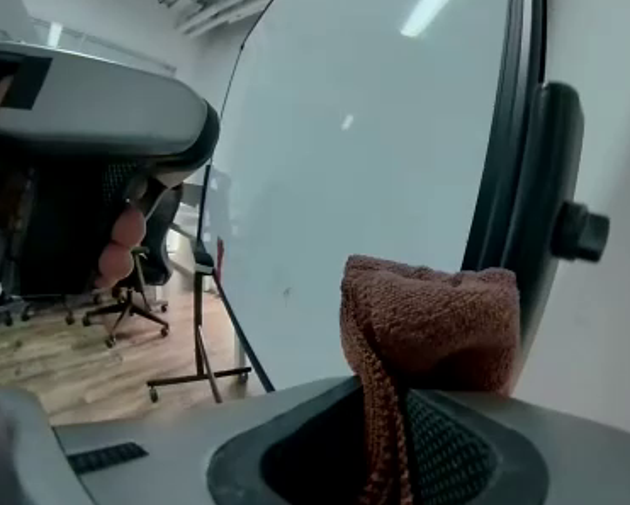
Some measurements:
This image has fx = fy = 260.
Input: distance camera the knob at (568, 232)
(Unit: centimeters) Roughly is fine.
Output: Roughly 6 centimeters from the viewpoint.
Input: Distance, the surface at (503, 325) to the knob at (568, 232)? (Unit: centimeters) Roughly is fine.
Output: 4 centimeters or so.
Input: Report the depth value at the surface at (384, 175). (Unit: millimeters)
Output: The surface at (384, 175) sits about 170 millimeters away.
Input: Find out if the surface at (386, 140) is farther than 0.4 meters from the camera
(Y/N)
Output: N.
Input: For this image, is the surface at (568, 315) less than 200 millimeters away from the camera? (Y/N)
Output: N.
